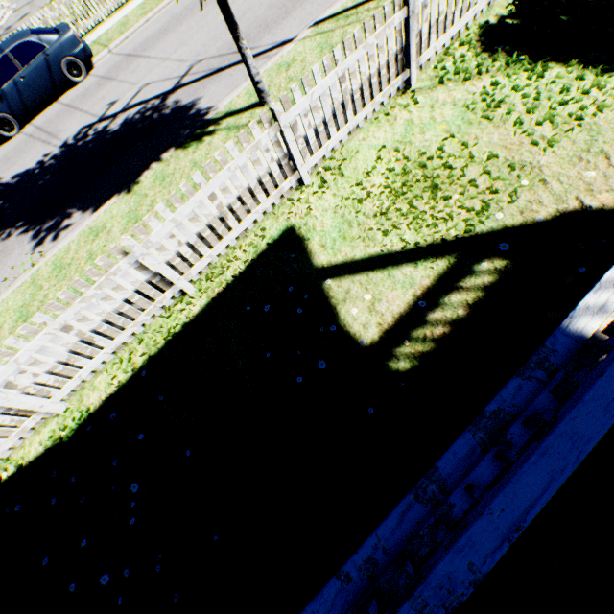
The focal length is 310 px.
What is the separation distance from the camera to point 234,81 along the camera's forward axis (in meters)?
7.38

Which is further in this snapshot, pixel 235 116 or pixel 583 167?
pixel 235 116

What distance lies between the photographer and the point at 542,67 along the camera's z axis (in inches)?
176

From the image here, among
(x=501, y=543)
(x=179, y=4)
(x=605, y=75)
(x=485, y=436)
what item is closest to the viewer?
(x=501, y=543)

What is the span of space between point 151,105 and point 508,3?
8253mm

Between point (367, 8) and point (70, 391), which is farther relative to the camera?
point (367, 8)

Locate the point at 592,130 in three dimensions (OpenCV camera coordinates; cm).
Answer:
(352, -217, 379)

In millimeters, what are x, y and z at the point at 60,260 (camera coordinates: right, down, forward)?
(-4928, -932, 6148)

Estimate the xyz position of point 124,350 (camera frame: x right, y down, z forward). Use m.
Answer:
(-2.77, 0.66, 4.65)

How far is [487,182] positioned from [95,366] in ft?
19.4

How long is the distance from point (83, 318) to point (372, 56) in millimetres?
5403

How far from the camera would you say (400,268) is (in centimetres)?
380

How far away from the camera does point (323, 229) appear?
176 inches

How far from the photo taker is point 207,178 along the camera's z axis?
5.76m

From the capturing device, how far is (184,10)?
10.9m

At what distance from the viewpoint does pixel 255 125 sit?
393cm

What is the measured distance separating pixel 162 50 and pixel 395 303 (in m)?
11.7

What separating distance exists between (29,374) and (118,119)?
25.7 feet

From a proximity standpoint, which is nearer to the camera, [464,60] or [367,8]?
[464,60]

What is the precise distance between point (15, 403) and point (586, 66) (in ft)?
29.1

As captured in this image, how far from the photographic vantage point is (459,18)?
214 inches

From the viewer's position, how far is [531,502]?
98 cm

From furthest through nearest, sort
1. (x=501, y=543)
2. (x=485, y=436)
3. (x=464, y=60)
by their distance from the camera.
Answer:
1. (x=464, y=60)
2. (x=485, y=436)
3. (x=501, y=543)
